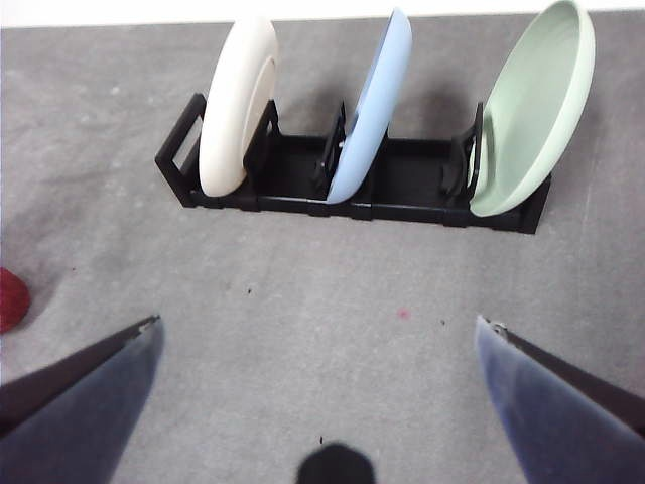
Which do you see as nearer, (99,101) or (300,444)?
(300,444)

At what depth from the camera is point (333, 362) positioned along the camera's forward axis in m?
0.41

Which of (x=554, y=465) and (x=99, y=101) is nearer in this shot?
(x=554, y=465)

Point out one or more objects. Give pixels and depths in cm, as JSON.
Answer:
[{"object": "apple", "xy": [12, 298], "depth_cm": 46.1}, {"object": "rack", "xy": [365, 212], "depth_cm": 49.0}]

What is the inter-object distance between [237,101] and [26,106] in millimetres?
524

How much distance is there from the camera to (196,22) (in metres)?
0.81

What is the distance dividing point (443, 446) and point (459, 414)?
2.8 cm

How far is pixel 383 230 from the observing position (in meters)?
0.49

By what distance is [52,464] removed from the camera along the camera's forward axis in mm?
83

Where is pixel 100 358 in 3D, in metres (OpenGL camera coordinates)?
(-0.049, -0.025, -0.098)

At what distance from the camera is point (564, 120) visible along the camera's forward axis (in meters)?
0.33

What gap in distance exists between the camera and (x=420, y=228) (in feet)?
1.59

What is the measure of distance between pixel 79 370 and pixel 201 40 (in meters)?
0.79

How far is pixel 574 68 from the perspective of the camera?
1.079 ft

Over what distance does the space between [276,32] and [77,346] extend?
561mm

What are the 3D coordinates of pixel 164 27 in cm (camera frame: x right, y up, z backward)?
(-29.6, 38.0, -81.5)

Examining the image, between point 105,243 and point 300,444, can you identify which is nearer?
point 300,444

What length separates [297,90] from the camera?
2.142ft
